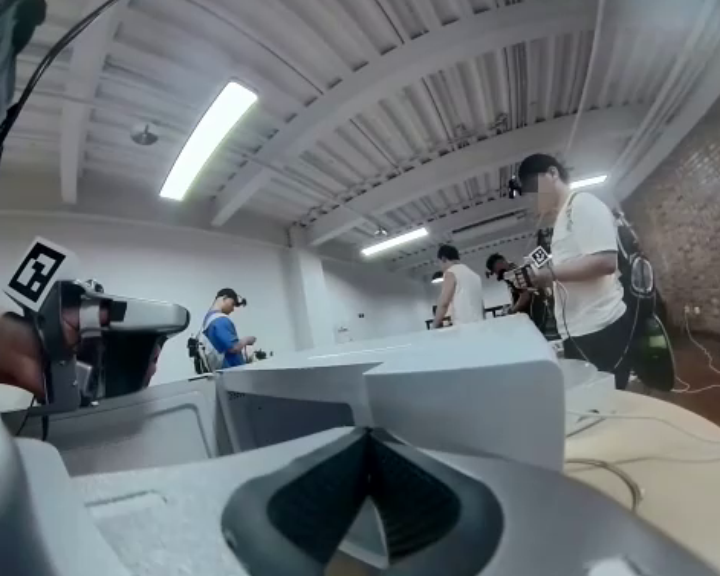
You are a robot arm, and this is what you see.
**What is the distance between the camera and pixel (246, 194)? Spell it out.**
Two hundred twenty-eight centimetres.

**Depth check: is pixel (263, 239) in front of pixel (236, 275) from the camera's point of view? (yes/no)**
No.

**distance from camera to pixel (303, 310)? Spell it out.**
Three hundred forty-two centimetres.

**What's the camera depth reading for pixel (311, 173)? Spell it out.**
Two hundred sixty-four centimetres.

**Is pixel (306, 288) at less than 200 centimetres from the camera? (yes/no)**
No.

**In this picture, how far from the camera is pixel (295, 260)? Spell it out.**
Three hundred fifty-six centimetres.

